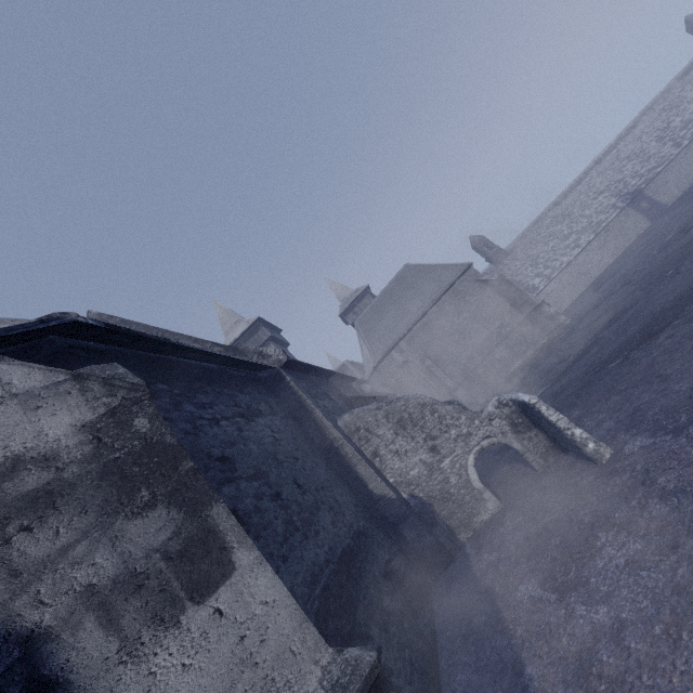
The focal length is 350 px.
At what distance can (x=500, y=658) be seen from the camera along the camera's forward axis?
494cm

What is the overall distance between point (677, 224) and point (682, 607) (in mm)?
26659

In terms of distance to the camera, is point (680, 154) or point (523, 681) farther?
point (680, 154)

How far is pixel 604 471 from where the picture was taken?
657 cm

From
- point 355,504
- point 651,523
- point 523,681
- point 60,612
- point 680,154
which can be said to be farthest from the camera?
point 680,154

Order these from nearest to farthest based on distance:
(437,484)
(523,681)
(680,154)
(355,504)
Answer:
1. (523,681)
2. (355,504)
3. (437,484)
4. (680,154)

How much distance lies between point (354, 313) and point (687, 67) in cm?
4850

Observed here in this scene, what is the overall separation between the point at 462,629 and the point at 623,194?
43196 mm

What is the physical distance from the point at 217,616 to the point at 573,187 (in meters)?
51.6

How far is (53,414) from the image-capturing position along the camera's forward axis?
2486 mm

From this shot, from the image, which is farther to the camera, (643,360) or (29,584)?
(643,360)

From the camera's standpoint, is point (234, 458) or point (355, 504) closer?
point (234, 458)

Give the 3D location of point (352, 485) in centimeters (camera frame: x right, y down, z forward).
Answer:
(16, 380, 947)

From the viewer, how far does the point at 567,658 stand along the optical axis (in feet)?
13.5

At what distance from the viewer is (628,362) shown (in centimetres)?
996

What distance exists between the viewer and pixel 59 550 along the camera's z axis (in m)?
2.05

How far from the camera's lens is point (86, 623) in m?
1.90

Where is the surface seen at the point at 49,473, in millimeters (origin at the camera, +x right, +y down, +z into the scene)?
(-1949, 834, 2271)

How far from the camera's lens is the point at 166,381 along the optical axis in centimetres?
612

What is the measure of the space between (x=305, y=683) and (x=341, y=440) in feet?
25.0

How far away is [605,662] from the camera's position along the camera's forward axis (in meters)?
3.73

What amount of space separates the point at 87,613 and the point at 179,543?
530 millimetres

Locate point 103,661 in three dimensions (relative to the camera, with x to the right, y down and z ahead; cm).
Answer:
(-129, 166, 183)
